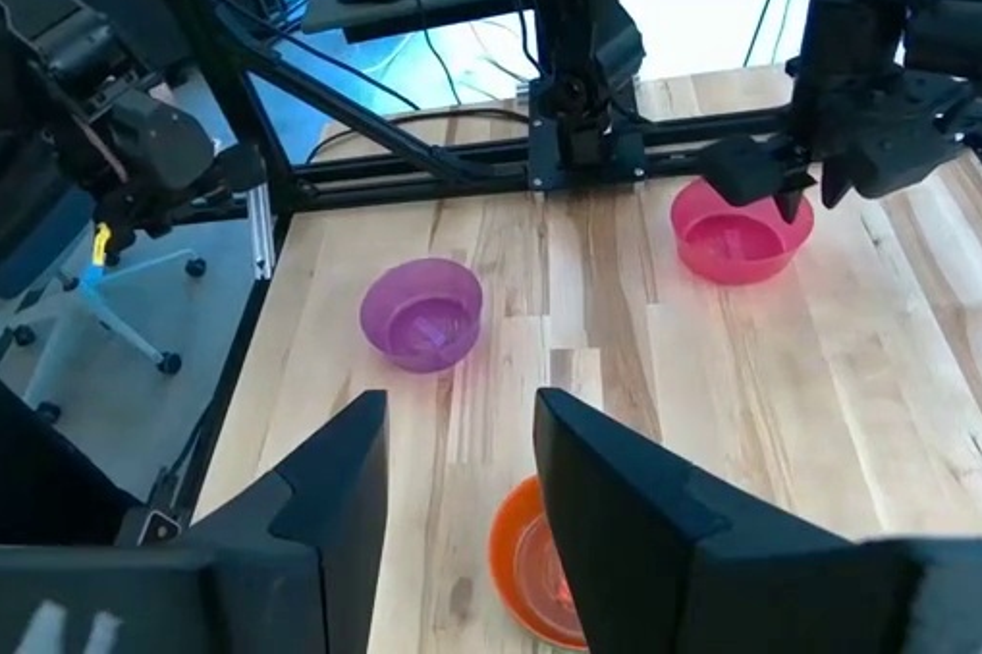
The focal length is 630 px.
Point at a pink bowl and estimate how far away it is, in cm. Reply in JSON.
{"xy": [737, 242], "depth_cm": 60.7}
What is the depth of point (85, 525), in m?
1.12
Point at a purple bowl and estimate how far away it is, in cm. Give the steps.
Pixel: (421, 309)
Edge pixels: (361, 315), (479, 315)
Size in pixels = 479 - 361 = 118 px
Physical size ≈ 11.7 cm
Distance from the camera = focal length * physical size / size in pixels = 630 * 11.7 / 118 = 62.5 cm
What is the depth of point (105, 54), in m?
0.39
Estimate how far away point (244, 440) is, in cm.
60.0
